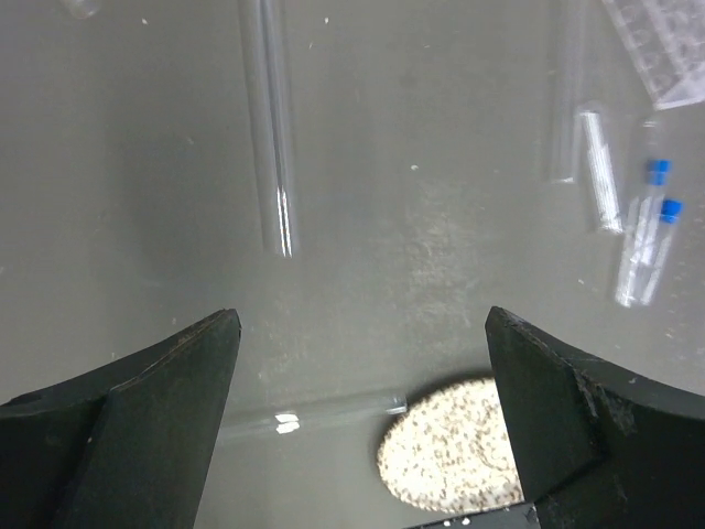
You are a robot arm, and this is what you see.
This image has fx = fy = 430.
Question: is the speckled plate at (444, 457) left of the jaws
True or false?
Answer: False

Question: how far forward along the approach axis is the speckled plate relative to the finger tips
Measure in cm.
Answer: 2.0 centimetres or so.

